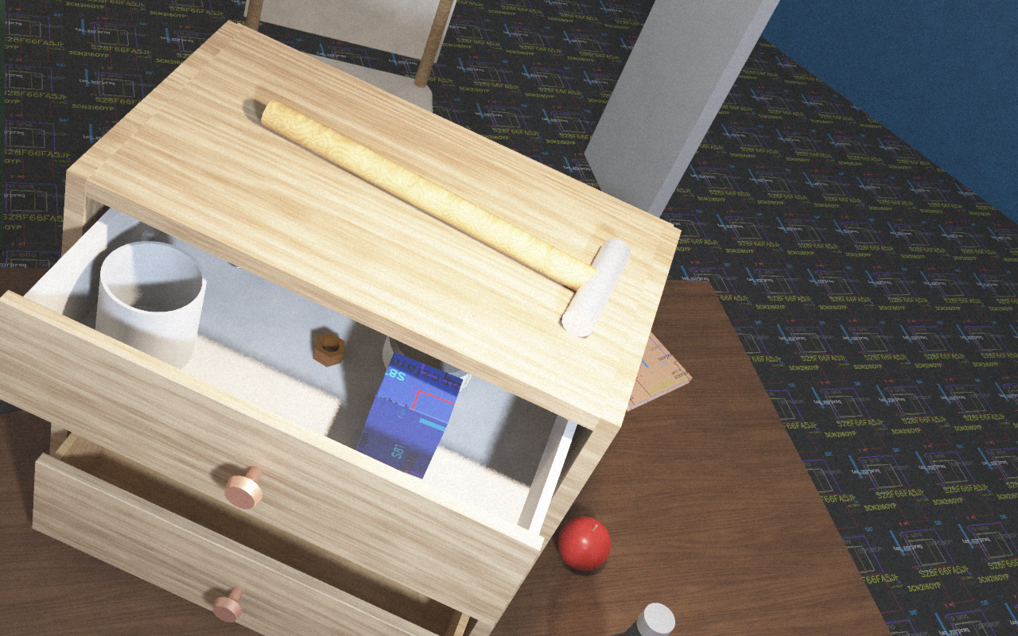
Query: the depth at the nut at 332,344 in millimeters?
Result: 1024 mm
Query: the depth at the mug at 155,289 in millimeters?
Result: 976 mm
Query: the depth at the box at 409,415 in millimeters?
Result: 912 mm
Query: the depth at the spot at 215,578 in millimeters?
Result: 1075 mm
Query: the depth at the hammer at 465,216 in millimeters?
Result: 970 mm
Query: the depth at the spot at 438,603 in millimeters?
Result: 1200 mm
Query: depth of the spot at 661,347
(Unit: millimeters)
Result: 1594 mm
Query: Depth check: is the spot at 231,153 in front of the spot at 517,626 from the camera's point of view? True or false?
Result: true
